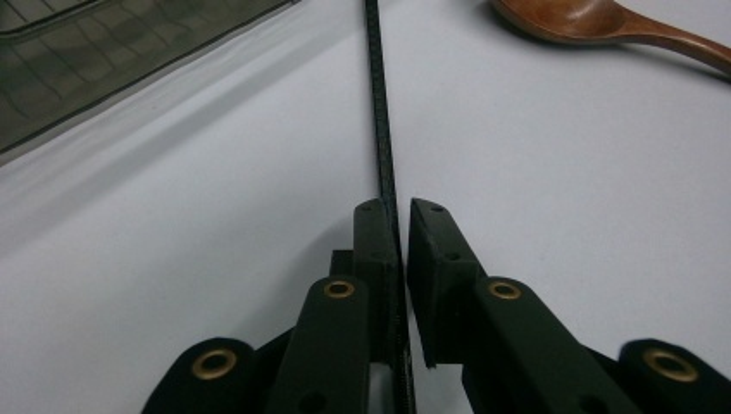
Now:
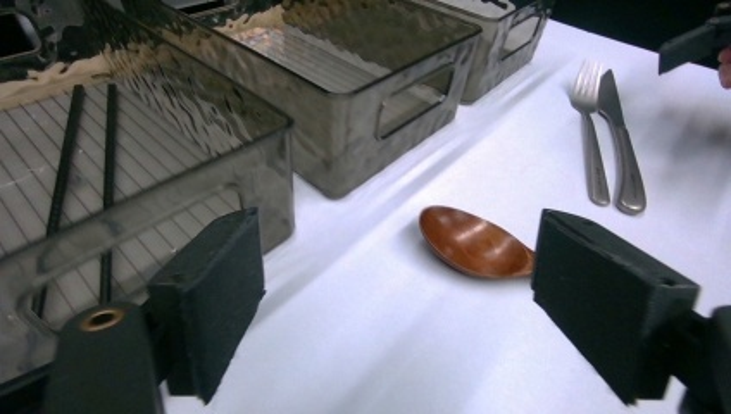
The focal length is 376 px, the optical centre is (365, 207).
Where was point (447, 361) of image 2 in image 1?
[512, 133]
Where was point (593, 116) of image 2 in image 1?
out of view
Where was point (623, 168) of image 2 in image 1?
out of view
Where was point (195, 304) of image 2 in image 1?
on the gripper
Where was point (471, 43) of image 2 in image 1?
out of view
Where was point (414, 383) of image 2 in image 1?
[471, 154]
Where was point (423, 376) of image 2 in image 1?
[482, 147]
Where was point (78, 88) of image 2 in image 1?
out of view
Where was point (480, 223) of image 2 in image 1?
out of view
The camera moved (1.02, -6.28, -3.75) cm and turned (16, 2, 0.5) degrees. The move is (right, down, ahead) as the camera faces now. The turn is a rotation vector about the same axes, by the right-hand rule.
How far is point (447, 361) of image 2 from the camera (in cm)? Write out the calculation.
Same point in image 1: (512, 133)
Lens distortion: small
With the camera's turn undone = (512, 133) rotated by (-16, -2, -0.5) degrees = (495, 238)
Shift in y = 238 - 361 = -123 px
Pixels from centre = 238 - 207 = 31 px
Depth = (focal length * move down - pixels from centre * move ahead) / shift = (376 * (-6.28) - 31 * (-3.75)) / (-123) = (-2361.28 - (-116.25)) / (-123) = -2245.03 / (-123) = 18.3 cm
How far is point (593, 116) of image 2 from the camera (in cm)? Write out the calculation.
Same point in image 1: out of view, so can't triangulate
Depth ~ 34.8 cm
